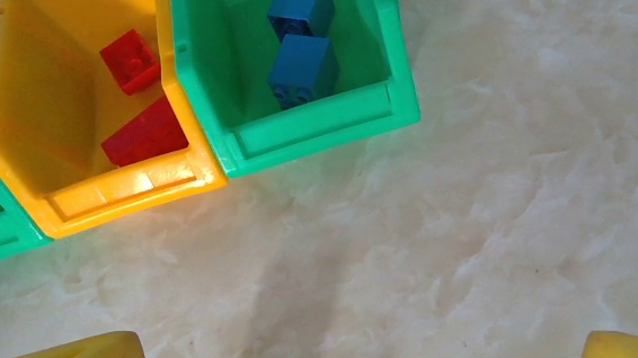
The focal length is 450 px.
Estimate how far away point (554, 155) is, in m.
0.264
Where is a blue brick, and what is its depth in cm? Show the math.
Location: (304, 74)
Edge pixels: (268, 78), (333, 56)
Span in the image = √((333 − 268)² + (78 − 56)²) = 69 px
Actual span ≈ 4.4 cm
Distance = focal length × actual span ÷ span in the image = 450 × 4.4 ÷ 69 = 28.7 cm
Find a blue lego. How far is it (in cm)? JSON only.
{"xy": [301, 10], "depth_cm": 29.7}
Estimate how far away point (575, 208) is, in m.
0.250
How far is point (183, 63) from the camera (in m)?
0.235
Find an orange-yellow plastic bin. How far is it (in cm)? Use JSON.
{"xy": [69, 7], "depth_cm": 31.8}
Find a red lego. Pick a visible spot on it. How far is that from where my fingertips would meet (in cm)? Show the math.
Where the fingertips would meet: at (363, 354), depth ≈ 9.3 cm
Red lego: at (131, 63), depth ≈ 32.3 cm
Ahead = object depth − fingertip depth = 32.3 − 9.3 = 23.0 cm
Right of the fingertips ≈ -16.9 cm
Down from the fingertips ≈ -12.6 cm
Distance = √(ahead² + right² + down²) = √(23.0² + (-16.9)² + (-12.6)²) = 31.2 cm
